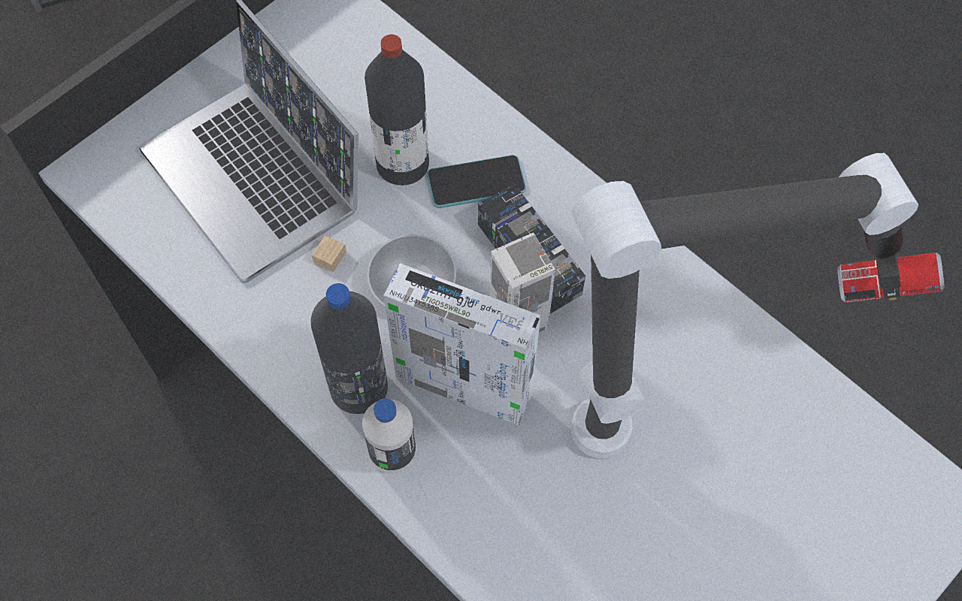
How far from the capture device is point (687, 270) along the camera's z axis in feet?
6.161

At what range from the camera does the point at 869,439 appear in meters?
1.754

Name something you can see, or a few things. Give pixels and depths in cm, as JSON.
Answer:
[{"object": "box", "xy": [521, 220], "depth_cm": 184.0}, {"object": "bottle", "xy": [389, 436], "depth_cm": 161.1}]

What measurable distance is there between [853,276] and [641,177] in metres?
1.399

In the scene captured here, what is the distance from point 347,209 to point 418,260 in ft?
0.482

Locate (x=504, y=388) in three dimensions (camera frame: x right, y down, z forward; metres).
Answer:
(0.033, 0.123, 1.656)

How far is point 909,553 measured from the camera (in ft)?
5.508

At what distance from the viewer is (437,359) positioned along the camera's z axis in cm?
166.1

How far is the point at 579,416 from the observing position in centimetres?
173.0

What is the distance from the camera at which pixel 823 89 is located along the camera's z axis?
3116 mm

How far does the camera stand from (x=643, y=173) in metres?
2.996

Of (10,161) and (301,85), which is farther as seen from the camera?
(10,161)

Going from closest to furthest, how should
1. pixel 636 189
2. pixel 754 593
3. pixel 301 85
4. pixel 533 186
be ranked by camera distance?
pixel 754 593 < pixel 301 85 < pixel 533 186 < pixel 636 189

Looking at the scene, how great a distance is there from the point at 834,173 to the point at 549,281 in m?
1.568

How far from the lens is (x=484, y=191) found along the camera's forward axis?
193.2 cm

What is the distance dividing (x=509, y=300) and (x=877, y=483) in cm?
59.9

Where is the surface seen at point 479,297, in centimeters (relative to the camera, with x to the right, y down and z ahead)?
(-0.1, -0.3, 154.3)

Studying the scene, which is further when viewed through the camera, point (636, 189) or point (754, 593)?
point (636, 189)
